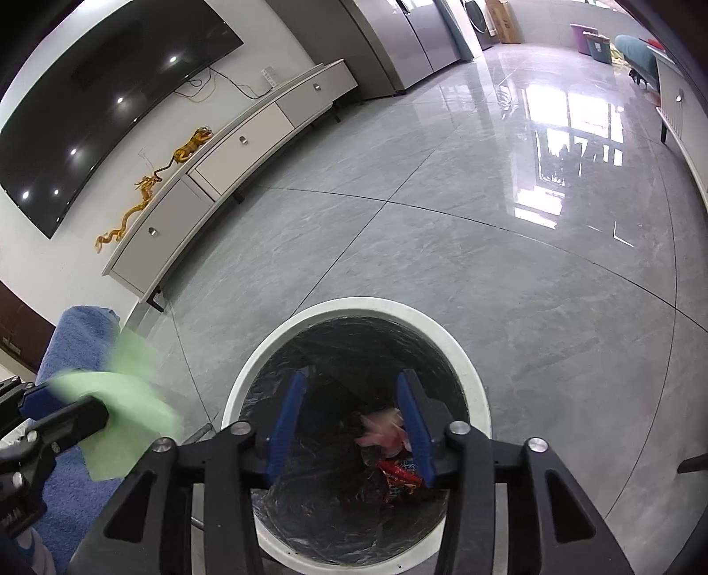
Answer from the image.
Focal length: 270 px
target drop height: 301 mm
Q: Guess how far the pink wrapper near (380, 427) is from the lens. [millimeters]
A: 341 mm
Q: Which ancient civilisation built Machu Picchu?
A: The Inca civilisation built Machu Picchu in the 15th century.
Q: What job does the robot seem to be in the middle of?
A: It seems to be throwing pieces of rubbish away.
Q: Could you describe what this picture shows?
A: A gripper hovers above a round, black-lined container on a glossy grey tiled floor, with a low cabinet and a wall-mounted screen in the background and a blurry pale green item at the left.
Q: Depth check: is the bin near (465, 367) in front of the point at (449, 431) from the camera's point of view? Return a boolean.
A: false
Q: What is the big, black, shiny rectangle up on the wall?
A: It is a flat-screen television.
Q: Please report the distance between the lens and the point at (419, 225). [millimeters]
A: 636 mm
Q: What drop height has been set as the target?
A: 301 mm
